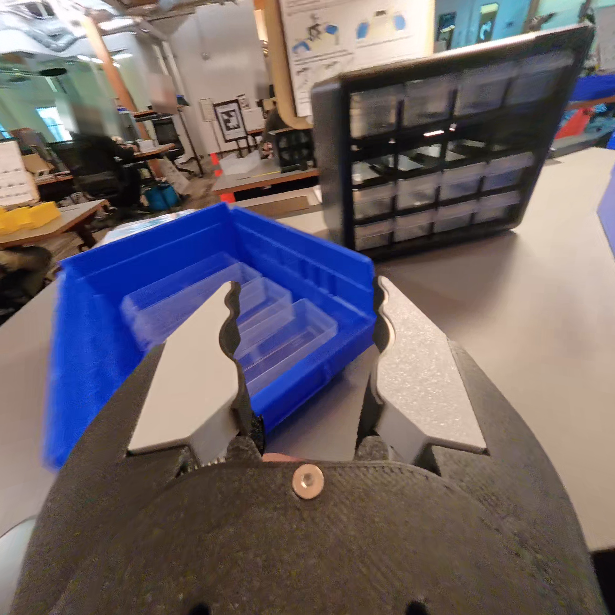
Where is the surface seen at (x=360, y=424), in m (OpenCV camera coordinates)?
(0.041, 0.092, 0.202)

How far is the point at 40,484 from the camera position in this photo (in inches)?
8.24

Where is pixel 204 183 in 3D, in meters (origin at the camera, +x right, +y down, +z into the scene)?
(-1.960, -2.369, 4.911)

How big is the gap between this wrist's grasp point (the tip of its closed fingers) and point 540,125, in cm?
37.4

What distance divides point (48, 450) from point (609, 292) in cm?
46.7

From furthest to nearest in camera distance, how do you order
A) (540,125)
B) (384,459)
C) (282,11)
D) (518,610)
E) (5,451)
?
(282,11)
(540,125)
(5,451)
(384,459)
(518,610)

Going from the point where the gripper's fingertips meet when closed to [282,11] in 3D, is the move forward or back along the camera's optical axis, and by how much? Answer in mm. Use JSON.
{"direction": "forward", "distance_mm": 354}

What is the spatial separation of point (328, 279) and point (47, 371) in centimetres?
35.6

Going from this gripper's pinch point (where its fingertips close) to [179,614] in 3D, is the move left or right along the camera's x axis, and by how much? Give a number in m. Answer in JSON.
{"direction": "left", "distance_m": 0.018}

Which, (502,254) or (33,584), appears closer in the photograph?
(33,584)

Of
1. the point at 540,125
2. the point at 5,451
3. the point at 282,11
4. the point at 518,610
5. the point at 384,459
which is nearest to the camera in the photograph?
the point at 518,610

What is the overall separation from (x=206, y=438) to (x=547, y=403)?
25.0 centimetres

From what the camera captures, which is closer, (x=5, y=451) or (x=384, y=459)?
(x=384, y=459)

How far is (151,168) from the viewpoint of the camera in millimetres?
4116

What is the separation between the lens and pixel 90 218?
223.5cm

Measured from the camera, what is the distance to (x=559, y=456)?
17.1 cm

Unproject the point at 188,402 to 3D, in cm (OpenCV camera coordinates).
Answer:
(-3.2, 2.6, 7.0)

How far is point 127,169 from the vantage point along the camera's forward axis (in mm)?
3459

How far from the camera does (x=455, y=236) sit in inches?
14.66

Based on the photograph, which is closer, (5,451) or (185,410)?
(185,410)

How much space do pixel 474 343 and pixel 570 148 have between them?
0.70m

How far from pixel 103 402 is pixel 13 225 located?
259.2 cm

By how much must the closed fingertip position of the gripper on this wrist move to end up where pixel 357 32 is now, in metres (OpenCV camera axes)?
(0.101, -0.541, 0.370)

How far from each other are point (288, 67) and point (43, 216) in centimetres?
233.0

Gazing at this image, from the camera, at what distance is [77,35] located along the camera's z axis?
4768 millimetres

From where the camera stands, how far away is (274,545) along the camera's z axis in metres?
0.04

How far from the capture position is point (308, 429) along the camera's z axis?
0.21 metres
